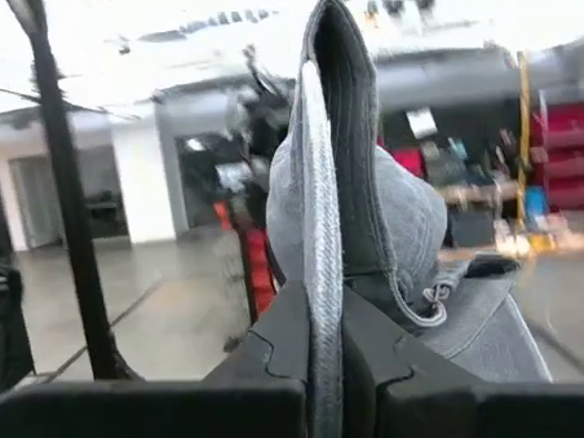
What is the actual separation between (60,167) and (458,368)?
739 mm

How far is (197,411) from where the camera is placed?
0.111 feet

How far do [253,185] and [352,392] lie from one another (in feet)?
1.165

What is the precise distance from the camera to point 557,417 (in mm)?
35

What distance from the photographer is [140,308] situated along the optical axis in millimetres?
4047

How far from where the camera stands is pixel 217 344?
308.0cm

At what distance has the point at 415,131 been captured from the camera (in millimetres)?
4842

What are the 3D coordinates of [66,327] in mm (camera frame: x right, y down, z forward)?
(-2018, 972, 3598)

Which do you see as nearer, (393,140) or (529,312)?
(529,312)

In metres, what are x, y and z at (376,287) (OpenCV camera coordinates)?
(0.025, 0.020, 0.124)

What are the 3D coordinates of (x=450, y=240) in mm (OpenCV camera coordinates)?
(850, 120, 2294)

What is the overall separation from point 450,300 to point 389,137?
4.949m

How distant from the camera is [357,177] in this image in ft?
0.402

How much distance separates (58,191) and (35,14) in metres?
0.278

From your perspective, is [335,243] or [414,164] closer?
[335,243]

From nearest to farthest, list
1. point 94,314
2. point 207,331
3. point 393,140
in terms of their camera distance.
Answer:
1. point 94,314
2. point 207,331
3. point 393,140

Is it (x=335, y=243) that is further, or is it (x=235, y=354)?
(x=335, y=243)

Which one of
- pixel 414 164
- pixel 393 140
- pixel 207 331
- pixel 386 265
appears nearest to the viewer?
pixel 386 265

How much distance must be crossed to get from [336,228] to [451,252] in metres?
2.330

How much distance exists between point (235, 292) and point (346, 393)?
115.85 inches

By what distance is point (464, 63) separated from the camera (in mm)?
4851

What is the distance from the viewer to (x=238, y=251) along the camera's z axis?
285.1 centimetres

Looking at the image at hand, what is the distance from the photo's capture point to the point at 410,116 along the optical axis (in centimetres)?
486.3
